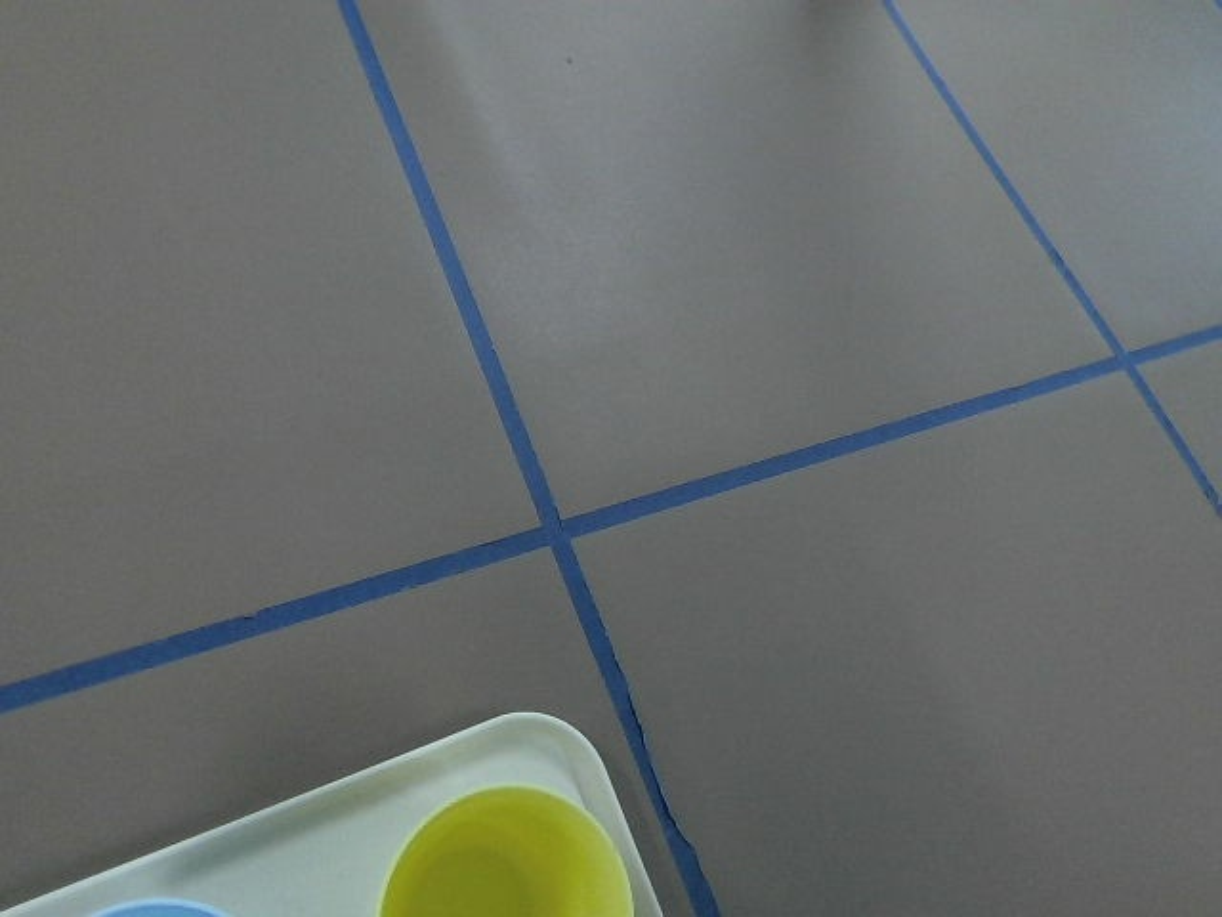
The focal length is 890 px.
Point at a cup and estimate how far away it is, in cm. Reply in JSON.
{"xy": [506, 851], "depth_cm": 32.1}
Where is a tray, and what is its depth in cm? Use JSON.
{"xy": [316, 854], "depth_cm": 32.4}
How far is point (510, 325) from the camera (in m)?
0.448
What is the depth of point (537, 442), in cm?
42.4
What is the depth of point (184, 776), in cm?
32.5
